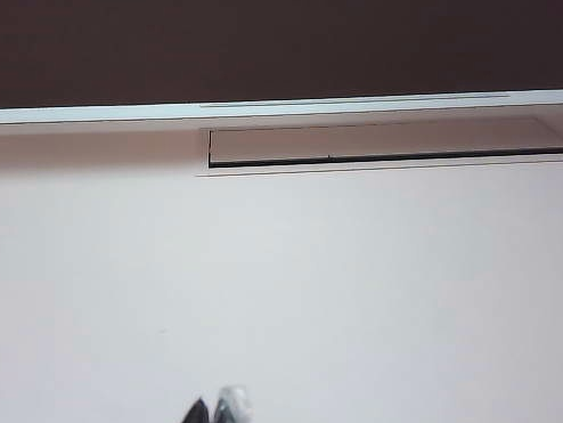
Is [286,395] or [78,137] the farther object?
[78,137]

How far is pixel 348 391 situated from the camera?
0.921 ft

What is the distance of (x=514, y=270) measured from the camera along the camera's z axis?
373mm

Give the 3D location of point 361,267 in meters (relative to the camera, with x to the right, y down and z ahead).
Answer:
(0.057, 0.040, 0.374)

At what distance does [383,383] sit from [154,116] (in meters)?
0.43

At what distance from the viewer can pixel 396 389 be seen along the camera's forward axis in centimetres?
28.3

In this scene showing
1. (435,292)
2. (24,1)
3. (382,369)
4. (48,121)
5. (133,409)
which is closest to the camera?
(133,409)

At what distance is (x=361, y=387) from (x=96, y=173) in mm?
329

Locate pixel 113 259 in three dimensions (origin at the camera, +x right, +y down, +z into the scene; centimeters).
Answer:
(-12.3, 3.5, 37.6)

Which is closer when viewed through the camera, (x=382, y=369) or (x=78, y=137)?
(x=382, y=369)

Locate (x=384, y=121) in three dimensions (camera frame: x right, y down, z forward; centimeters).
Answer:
(12.0, -10.5, 60.7)

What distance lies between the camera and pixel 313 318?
328 millimetres

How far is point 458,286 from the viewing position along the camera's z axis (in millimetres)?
357

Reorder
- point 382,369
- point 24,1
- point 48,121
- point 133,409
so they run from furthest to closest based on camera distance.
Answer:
point 48,121 > point 24,1 > point 382,369 > point 133,409

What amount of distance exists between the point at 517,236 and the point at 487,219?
1.13 inches

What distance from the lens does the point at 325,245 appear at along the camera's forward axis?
0.40 m

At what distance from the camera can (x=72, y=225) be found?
0.41m

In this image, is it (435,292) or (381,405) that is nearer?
(381,405)

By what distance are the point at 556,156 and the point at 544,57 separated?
149mm

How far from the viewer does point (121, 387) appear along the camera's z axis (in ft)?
0.92

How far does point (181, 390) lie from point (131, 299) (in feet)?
0.28

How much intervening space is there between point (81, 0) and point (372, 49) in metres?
0.31

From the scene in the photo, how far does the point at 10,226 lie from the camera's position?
411 mm
